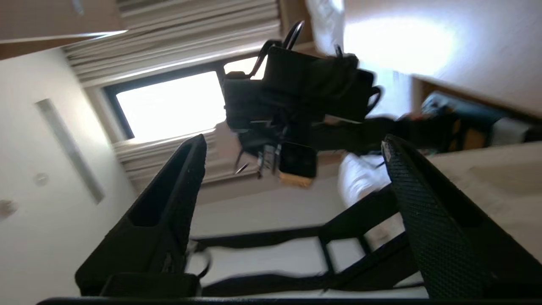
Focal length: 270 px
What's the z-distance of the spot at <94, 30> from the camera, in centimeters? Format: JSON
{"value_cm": 82.7}
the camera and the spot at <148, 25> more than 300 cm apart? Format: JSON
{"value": false}
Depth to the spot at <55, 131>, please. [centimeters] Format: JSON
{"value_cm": 178.2}
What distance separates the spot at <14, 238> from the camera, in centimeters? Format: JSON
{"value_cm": 142.2}
